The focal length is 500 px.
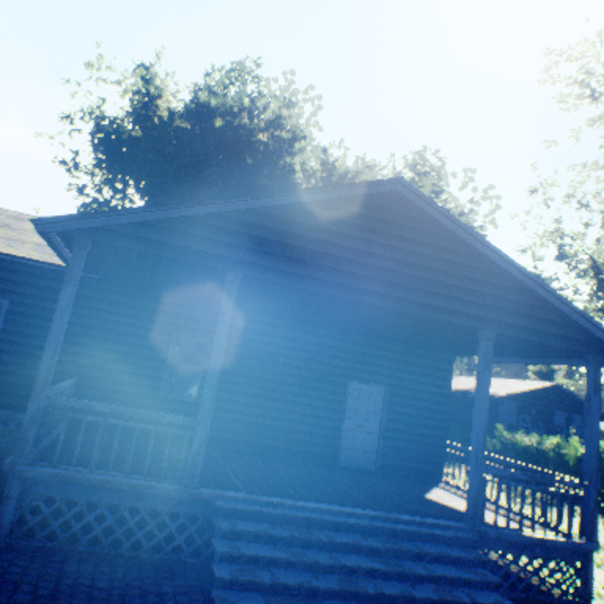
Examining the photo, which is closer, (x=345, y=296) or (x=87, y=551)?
(x=87, y=551)

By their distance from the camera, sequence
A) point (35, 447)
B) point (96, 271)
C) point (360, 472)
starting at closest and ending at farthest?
1. point (35, 447)
2. point (96, 271)
3. point (360, 472)

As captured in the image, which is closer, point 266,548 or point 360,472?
point 266,548

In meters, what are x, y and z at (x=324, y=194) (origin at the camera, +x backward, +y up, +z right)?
(-8.55, 1.89, 0.38)

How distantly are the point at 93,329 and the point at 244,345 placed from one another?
151 inches

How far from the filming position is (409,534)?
9.13 metres

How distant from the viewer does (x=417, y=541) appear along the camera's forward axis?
28.9 ft

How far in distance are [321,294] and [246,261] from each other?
1.54 meters

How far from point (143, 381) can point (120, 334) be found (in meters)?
1.31

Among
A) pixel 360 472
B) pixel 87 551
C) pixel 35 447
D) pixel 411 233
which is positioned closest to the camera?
pixel 87 551

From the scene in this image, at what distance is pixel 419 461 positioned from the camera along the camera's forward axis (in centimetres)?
1471

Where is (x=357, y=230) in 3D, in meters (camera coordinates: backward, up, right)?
(-9.26, 1.36, 1.02)

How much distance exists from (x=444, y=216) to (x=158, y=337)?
7634 millimetres

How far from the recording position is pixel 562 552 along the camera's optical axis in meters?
10.0

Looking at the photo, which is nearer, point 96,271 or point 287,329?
point 96,271

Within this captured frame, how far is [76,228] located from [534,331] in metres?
8.57

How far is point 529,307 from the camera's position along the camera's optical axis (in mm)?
10235

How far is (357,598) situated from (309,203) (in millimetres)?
6265

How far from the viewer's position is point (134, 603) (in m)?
6.46

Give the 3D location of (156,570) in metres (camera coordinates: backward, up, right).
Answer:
(-7.53, -3.76, -2.09)

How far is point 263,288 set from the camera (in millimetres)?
9587

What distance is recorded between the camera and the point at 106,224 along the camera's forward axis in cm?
741

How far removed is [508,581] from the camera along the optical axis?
9.60 m
